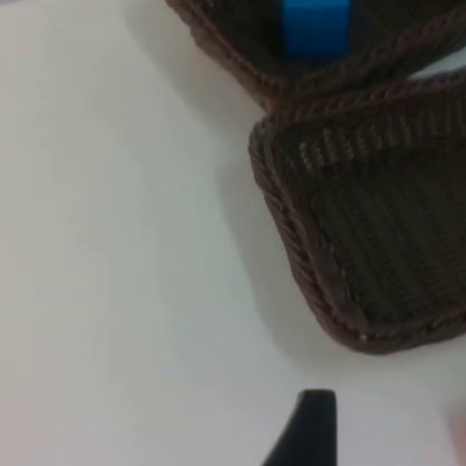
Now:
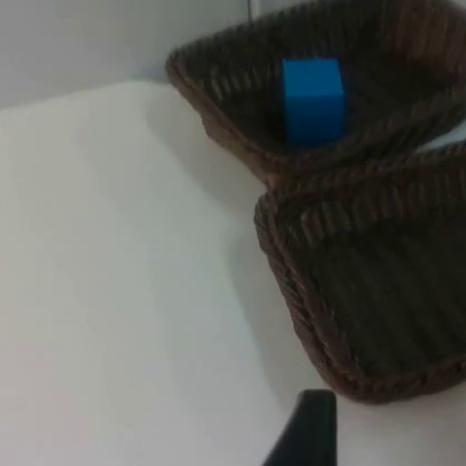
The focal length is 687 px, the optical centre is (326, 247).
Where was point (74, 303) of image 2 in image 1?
[56, 234]
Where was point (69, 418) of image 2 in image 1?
[52, 357]
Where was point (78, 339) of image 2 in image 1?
[60, 273]
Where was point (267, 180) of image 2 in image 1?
[263, 102]
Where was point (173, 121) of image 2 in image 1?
[160, 30]
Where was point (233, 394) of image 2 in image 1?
[226, 335]
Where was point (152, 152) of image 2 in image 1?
[137, 65]
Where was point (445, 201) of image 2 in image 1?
[456, 129]
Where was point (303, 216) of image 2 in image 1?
[303, 144]
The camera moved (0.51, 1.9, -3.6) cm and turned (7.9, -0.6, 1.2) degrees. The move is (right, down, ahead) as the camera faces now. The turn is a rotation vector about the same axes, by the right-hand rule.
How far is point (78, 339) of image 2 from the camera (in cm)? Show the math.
Same point in image 1: (60, 273)
Lens distortion: small
Without the rotation = (60, 273) rotated by (-7.9, 0.6, -1.2) degrees = (66, 374)
Parallax in y = 374 − 339 = 35 px
Pixels from centre = 374 − 247 = 127 px
Depth = (focal length × move down − pixels from centre × move ahead) / parallax = (687 × 1.9 − 127 × (-3.6)) / 35 = (1305.3 − (-457.2)) / 35 = 1762.5 / 35 = 50.4 cm
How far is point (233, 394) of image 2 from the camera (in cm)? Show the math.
Same point in image 1: (226, 335)
Lens distortion: small
Without the rotation = (226, 335) rotated by (-7.9, 0.6, -1.2) degrees = (234, 436)
Parallax in y = 436 − 394 = 42 px
Pixels from centre = 436 − 247 = 189 px
Depth = (focal length × move down − pixels from centre × move ahead) / parallax = (687 × 1.9 − 189 × (-3.6)) / 42 = (1305.3 − (-680.4)) / 42 = 1985.7 / 42 = 47.3 cm
